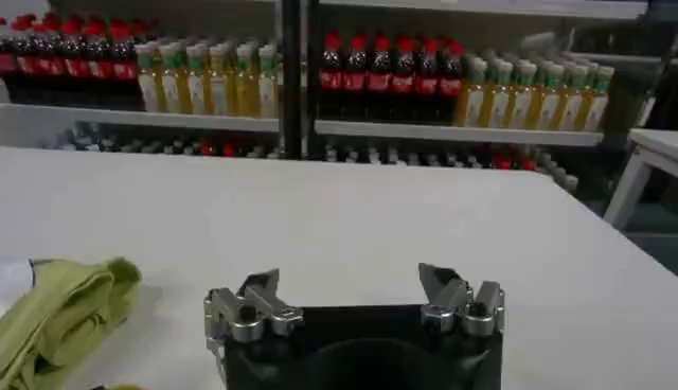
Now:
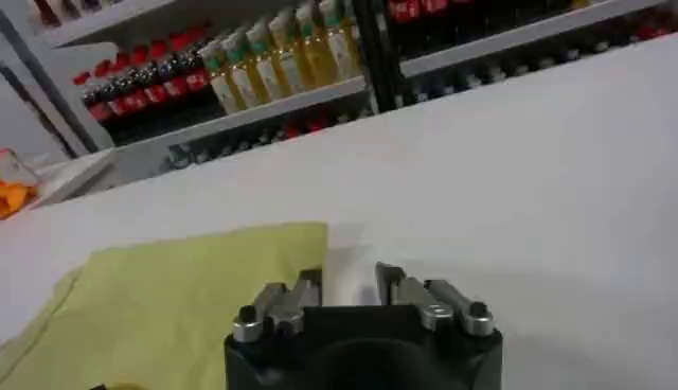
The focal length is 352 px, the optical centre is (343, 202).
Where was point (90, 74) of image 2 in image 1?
[6, 22]
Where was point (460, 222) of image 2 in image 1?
[263, 253]
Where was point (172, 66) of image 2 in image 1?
[103, 48]
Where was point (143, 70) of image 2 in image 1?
[70, 41]
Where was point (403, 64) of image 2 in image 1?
[317, 121]
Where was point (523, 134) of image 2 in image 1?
[344, 206]
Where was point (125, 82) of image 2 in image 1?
[45, 44]
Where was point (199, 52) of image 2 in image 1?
[136, 46]
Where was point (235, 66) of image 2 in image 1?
[167, 71]
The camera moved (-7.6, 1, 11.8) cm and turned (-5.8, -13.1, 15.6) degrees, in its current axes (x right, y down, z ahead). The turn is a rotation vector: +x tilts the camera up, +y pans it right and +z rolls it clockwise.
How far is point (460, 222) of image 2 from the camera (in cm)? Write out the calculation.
Match in image 1: (263, 253)
Lens distortion: small
Corrected for the turn = (263, 253) rotated by (5.8, 13.1, -15.6) degrees = (356, 225)
Disparity in x = 356 - 460 = -104 px
Pixels from centre = 356 - 343 = 13 px
Depth = (focal length × move right - pixels from centre × move ahead) / disparity = (352 × (-7.6) - 13 × 11.8) / (-104) = (-2675.2 - 153.4) / (-104) = -2828.6 / (-104) = 27.2 cm
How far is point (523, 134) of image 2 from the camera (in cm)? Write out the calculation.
Match in image 1: (344, 206)
Lens distortion: small
Corrected for the turn = (344, 206) rotated by (5.8, 13.1, -15.6) degrees = (421, 159)
Disparity in x = 421 - 523 = -102 px
Pixels from centre = 421 - 343 = 78 px
Depth = (focal length × move right - pixels from centre × move ahead) / disparity = (352 × (-7.6) - 78 × 11.8) / (-102) = (-2675.2 - 920.4) / (-102) = -3595.6 / (-102) = 35.3 cm
